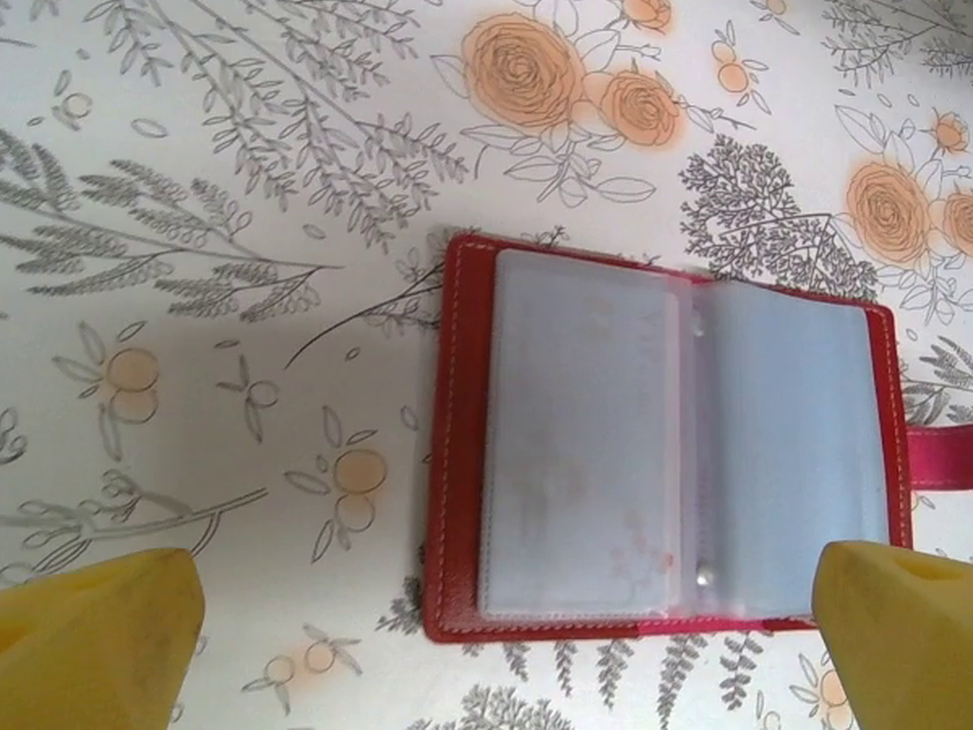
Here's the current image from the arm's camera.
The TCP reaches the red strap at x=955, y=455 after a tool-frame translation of 0.146 m right, 0.050 m down and 0.098 m forward.
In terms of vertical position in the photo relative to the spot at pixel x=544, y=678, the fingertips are further up.
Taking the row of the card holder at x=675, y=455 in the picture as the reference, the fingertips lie below it.
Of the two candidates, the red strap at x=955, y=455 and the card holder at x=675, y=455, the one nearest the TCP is the card holder.
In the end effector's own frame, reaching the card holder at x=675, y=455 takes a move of 0.047 m right, 0.034 m down and 0.077 m forward.
